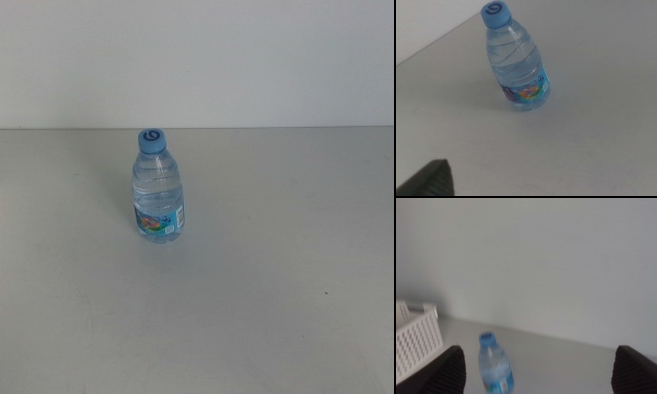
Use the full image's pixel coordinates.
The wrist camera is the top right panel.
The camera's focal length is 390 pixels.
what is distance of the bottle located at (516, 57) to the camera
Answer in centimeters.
I'd say 46.6 centimeters.
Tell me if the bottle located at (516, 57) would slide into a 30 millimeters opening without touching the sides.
No.
